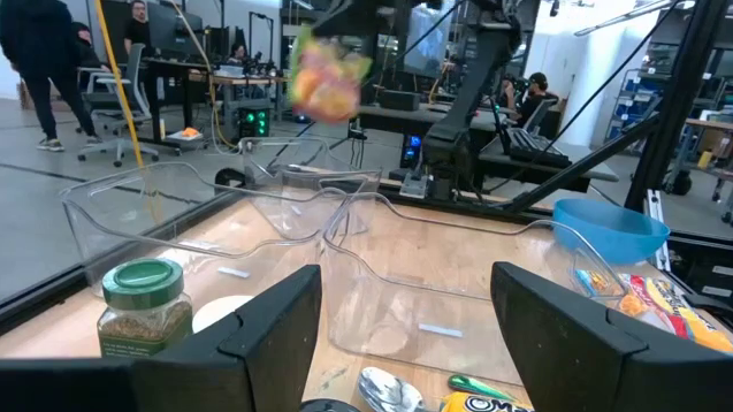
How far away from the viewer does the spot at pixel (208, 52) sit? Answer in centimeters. approximately 425.3 centimeters
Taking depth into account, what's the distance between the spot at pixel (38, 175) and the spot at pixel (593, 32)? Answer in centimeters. approximately 512.5 centimeters
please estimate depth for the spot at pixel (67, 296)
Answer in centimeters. approximately 36.7 centimeters
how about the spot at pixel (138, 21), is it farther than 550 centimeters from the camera no
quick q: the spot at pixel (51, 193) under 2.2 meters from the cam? no
